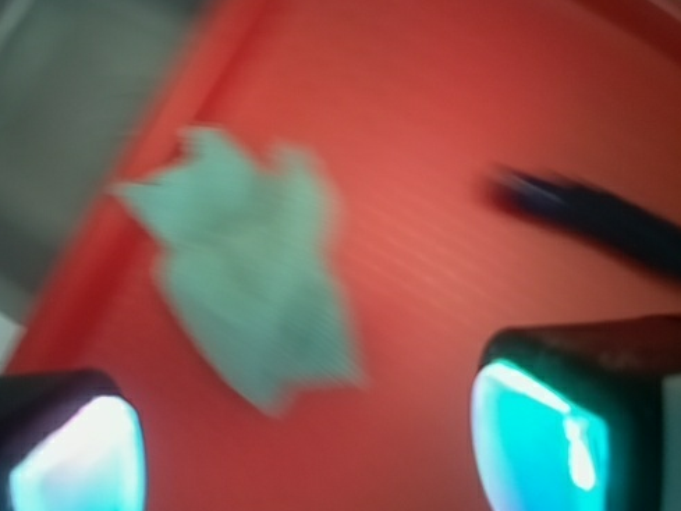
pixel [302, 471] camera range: 15 centimetres
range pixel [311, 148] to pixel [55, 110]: 11 centimetres
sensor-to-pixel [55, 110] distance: 17 centimetres
